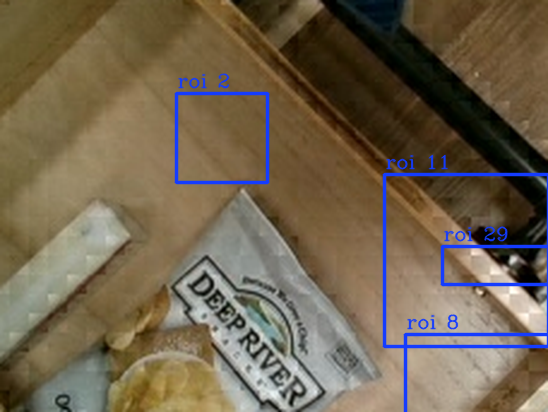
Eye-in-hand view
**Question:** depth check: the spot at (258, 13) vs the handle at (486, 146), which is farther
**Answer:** The spot at (258, 13).

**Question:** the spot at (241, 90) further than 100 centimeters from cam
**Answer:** No.

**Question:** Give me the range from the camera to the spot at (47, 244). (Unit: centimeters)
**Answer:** 43.9 centimeters.

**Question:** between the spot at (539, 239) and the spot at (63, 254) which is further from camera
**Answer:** The spot at (63, 254).

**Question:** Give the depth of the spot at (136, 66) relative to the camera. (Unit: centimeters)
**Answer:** 47.6 centimeters.

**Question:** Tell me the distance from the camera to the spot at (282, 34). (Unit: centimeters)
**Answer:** 46.2 centimeters.

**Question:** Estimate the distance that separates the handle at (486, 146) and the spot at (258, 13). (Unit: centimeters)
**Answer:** 17.5 centimeters.

